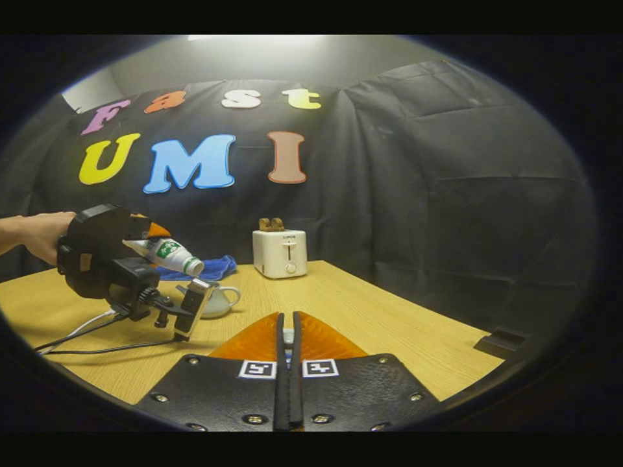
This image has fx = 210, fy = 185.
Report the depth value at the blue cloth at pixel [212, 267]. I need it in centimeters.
55.4 cm
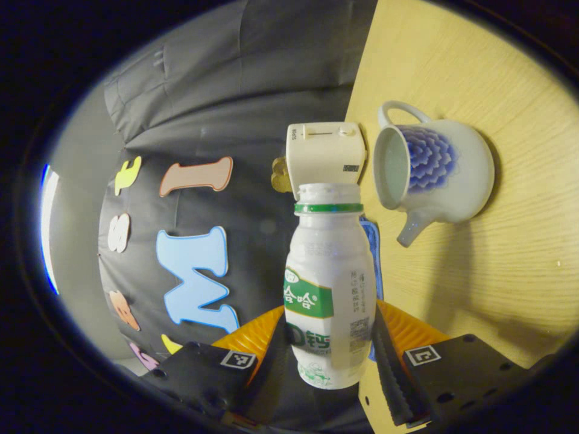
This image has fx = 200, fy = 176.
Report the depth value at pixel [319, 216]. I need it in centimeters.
9.8 cm
